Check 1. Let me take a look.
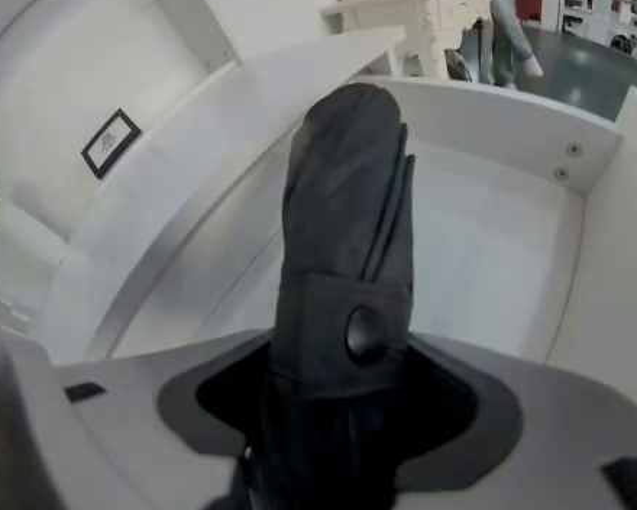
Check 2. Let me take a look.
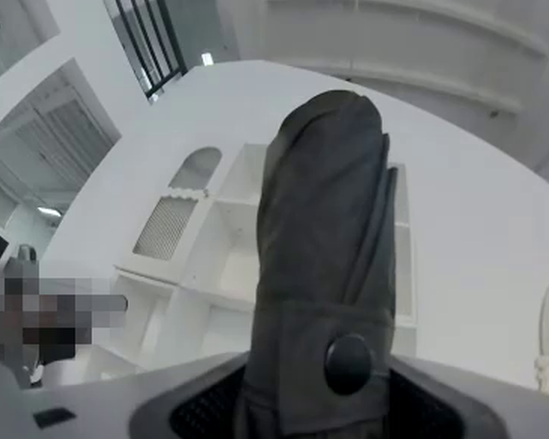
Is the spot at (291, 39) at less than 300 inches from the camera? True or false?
true
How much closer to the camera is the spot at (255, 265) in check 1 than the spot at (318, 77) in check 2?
63.5 inches
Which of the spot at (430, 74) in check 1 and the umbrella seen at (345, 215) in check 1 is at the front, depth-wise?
the umbrella seen at (345, 215) in check 1
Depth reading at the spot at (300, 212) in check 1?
3.7 inches
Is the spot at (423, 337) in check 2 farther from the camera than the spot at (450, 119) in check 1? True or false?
true
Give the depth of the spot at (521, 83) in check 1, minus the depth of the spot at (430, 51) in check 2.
-97.7 inches
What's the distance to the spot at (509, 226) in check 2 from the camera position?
31.5 inches
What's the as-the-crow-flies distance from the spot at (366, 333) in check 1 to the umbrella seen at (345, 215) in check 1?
2.0 inches
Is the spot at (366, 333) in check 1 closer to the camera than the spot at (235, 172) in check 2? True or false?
true
